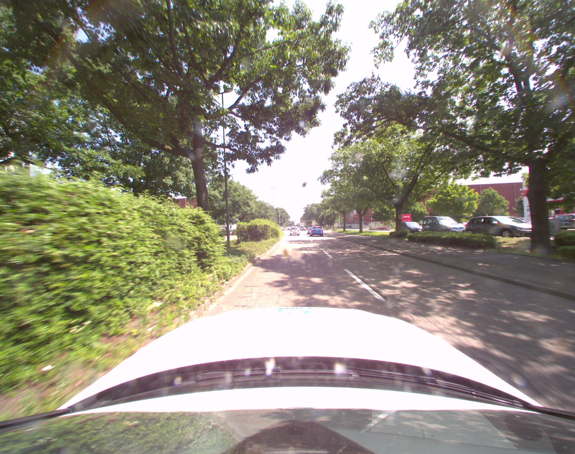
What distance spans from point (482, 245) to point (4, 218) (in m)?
14.3

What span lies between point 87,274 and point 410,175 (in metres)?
19.2

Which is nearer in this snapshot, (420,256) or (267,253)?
(420,256)

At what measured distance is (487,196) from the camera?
183 ft

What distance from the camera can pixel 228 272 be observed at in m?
5.80

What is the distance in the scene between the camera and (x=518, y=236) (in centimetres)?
1222

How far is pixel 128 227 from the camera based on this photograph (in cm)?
298

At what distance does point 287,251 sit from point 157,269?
9.53 meters

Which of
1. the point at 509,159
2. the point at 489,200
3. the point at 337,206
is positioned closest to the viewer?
the point at 509,159

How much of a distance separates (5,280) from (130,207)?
153 cm

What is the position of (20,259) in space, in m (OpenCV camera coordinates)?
(-2.57, 0.32, 2.04)

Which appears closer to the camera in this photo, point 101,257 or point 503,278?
point 101,257

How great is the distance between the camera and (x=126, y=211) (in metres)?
3.09

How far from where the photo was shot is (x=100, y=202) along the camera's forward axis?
2787 mm

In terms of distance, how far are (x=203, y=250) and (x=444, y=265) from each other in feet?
26.5

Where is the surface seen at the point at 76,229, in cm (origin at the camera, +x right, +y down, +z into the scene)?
(-244, 5, 245)

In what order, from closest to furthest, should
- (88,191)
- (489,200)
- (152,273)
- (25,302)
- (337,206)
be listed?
(25,302) → (88,191) → (152,273) → (337,206) → (489,200)

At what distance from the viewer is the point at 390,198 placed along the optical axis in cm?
2018

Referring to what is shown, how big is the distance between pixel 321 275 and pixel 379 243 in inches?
431

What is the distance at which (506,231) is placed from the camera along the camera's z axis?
1276cm

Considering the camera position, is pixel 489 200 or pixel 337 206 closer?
pixel 337 206

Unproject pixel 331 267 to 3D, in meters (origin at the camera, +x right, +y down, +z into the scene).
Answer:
(1.46, 1.52, 7.90)

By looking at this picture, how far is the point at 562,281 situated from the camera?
191 inches
